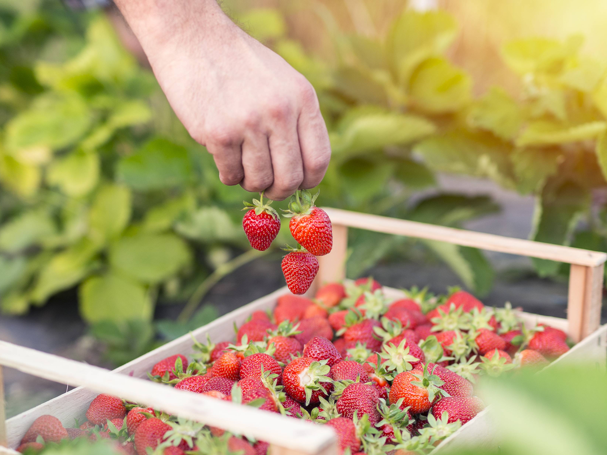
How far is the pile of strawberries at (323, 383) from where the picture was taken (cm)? 92.4 cm.
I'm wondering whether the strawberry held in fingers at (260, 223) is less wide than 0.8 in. No.
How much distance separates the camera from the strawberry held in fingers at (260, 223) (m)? 0.929 m.
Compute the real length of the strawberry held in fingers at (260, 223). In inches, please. 1.8 in.
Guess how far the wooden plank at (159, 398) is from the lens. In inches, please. 29.4 in.
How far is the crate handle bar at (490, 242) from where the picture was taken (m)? 1.060 m.
